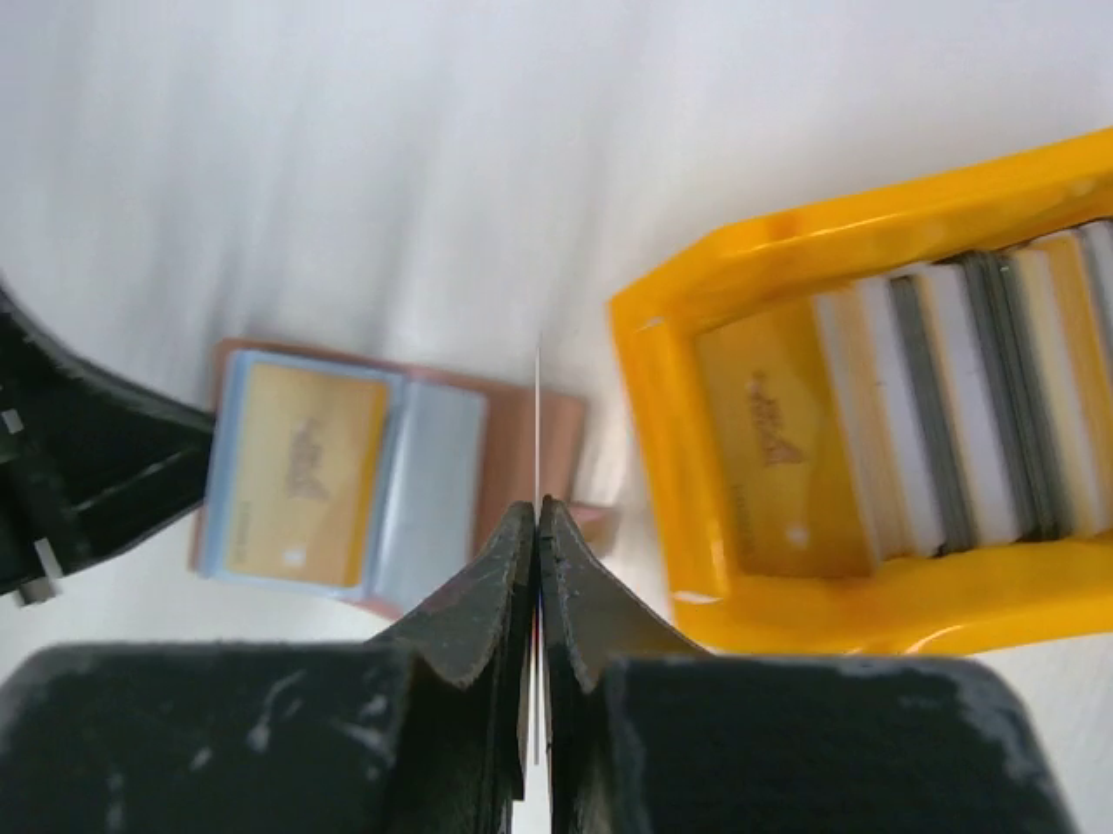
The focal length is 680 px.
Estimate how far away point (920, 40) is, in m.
0.240
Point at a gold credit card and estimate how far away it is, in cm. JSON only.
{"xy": [310, 424], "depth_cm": 27.1}
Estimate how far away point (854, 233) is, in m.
0.180
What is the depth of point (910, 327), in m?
0.209
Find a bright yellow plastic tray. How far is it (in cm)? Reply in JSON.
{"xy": [992, 598], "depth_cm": 17.7}
